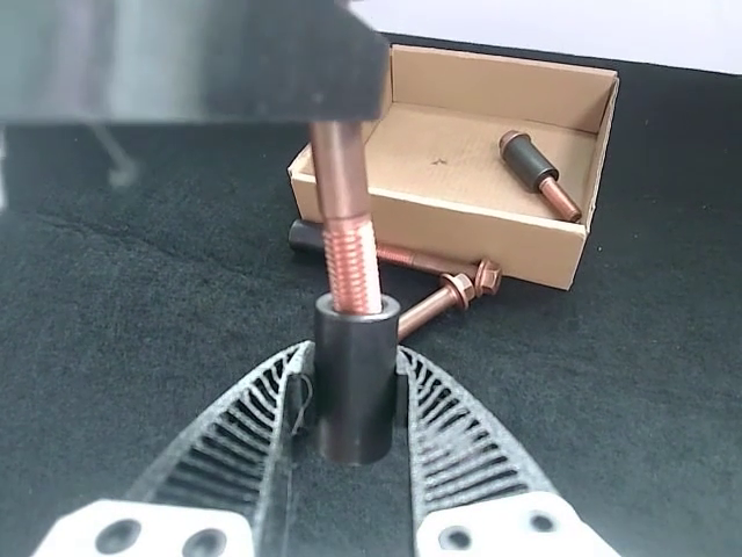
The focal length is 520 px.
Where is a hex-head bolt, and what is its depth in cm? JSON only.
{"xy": [522, 156], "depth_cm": 32.2}
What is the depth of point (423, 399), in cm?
11.0
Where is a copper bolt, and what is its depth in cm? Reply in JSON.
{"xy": [339, 156], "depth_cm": 10.3}
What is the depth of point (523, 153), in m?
0.322
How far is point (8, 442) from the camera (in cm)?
22.9
